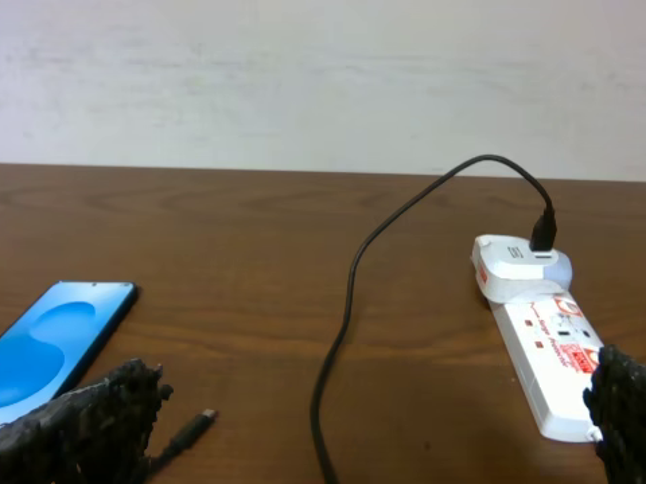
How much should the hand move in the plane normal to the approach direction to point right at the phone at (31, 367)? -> Shift 23.0 cm left and 13.3 cm down.
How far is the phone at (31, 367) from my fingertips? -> Something like 31.0 cm.
